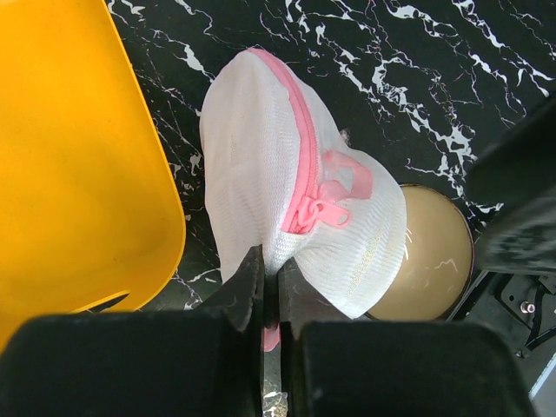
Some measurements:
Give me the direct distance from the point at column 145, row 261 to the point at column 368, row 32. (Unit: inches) 13.0
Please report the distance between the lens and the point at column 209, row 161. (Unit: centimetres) 17.4
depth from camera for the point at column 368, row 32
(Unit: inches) 14.4
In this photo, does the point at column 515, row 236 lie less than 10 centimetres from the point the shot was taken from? yep
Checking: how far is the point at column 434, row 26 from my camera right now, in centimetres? 38.0
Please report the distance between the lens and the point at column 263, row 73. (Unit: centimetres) 14.9
